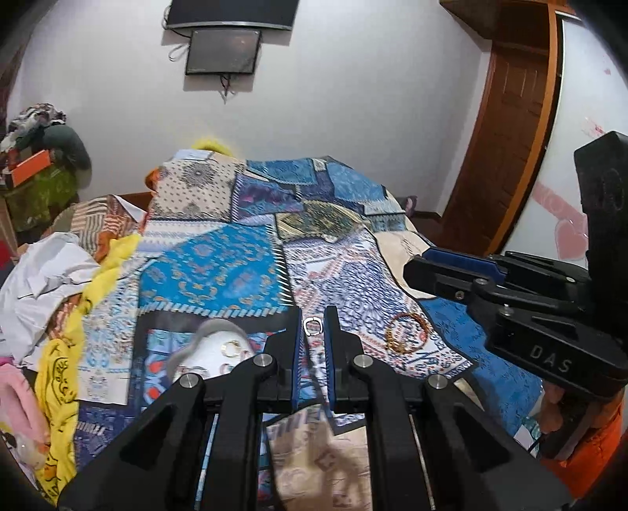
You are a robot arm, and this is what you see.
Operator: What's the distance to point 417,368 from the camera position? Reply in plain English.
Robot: Point 417,368 sits 0.220 m from the camera.
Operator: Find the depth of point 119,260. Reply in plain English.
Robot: The distance between the lens and point 119,260 is 0.390 m.
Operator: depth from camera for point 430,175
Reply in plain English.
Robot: The z-distance from the camera to point 430,175 is 1.924 m.
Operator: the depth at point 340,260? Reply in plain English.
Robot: From the look of it, point 340,260 is 0.368 m from the camera.
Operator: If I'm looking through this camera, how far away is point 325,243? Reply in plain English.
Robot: From the lens, point 325,243 is about 0.427 m away.
